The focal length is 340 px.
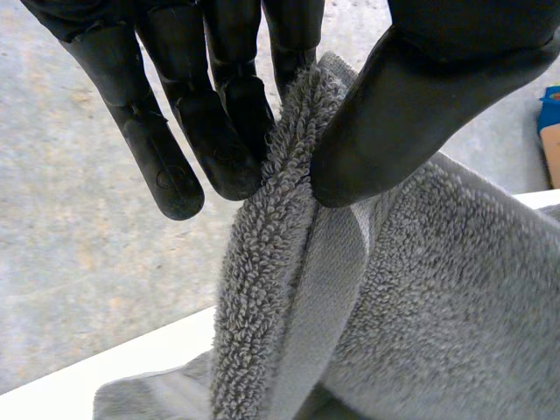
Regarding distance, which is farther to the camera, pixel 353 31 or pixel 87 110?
pixel 353 31

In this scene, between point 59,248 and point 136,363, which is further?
point 59,248

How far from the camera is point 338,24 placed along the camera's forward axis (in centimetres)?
85.9

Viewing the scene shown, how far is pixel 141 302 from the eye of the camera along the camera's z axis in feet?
1.888

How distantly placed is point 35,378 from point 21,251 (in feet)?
0.611

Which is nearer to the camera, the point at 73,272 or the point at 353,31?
the point at 73,272

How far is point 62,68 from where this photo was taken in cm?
55.5

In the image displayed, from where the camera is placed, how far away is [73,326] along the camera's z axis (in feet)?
1.725

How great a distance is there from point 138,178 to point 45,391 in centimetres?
33.3

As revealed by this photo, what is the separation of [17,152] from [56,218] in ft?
0.367

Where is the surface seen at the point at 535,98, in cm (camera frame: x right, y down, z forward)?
(96.5, -43.4, 128.7)

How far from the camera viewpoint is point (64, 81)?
55.4 cm

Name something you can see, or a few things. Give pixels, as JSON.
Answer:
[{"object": "towel", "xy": [288, 288]}]

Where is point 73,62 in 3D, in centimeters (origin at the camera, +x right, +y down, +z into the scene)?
(-34.3, -24.9, 56.4)

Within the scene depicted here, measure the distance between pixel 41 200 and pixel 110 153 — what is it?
0.126 m

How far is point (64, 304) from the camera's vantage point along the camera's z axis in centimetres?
52.3

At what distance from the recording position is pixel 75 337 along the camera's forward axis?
525mm

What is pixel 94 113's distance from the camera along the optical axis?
571 millimetres
